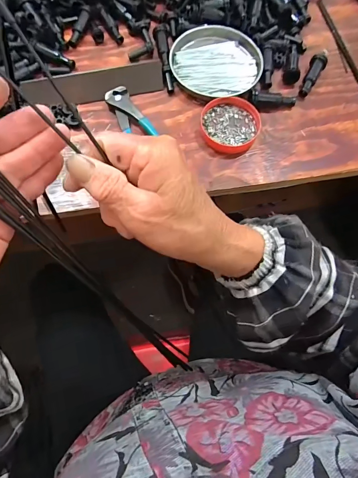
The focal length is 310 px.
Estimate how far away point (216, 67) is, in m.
0.45
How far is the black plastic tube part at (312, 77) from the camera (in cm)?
46.8
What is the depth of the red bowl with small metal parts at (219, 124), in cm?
43.2
